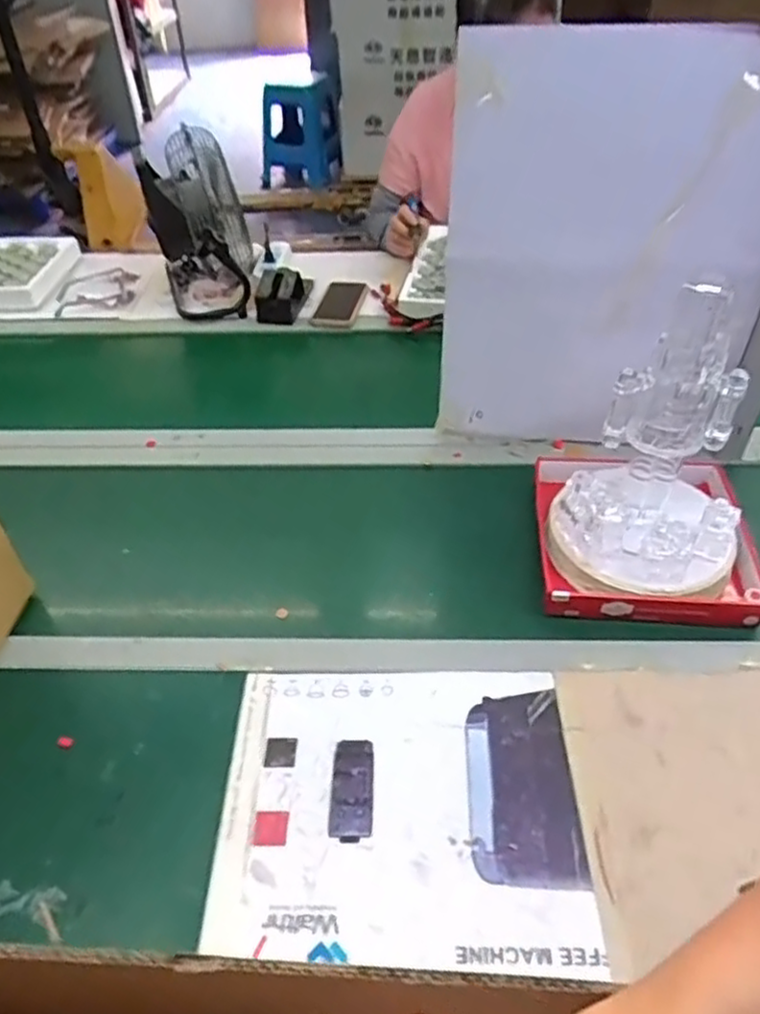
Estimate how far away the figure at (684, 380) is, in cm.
73.9
